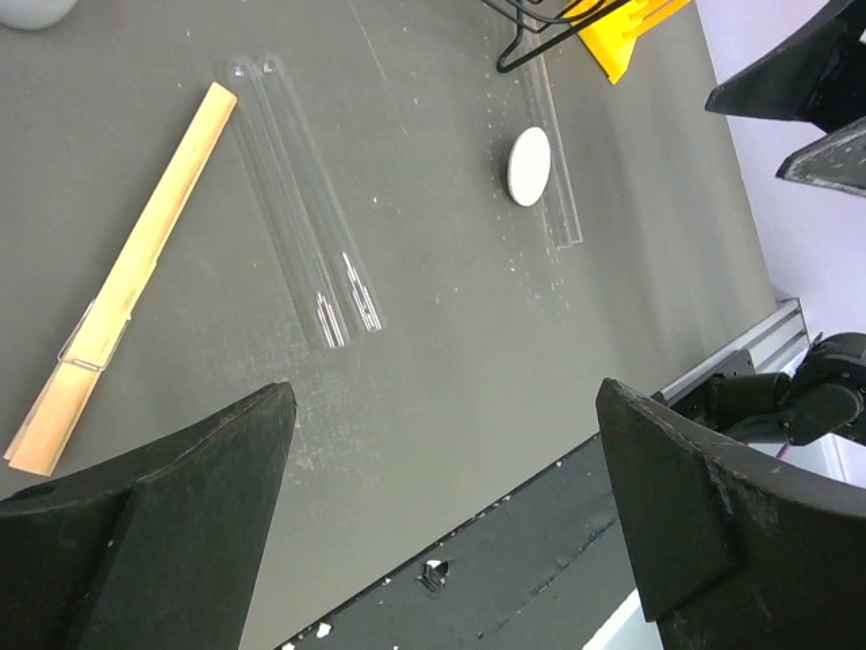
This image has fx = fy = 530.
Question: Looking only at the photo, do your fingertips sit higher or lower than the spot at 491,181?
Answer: lower

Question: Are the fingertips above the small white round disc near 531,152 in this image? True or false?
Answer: false

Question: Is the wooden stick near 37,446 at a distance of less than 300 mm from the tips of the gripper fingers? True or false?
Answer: true

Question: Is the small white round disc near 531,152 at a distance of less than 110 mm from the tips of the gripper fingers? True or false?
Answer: false

